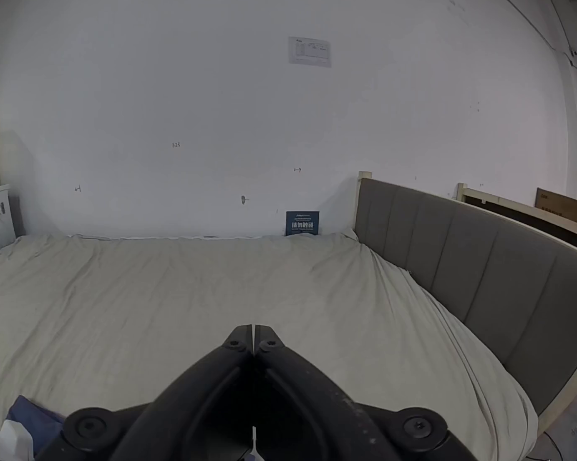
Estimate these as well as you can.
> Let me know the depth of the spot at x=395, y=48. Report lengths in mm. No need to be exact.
about 1052 mm
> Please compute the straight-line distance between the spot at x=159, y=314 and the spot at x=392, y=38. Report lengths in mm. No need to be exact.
about 1753 mm
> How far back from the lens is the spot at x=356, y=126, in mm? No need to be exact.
about 1165 mm
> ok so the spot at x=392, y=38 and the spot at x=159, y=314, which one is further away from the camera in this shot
the spot at x=392, y=38
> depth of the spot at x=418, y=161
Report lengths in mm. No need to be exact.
about 1287 mm
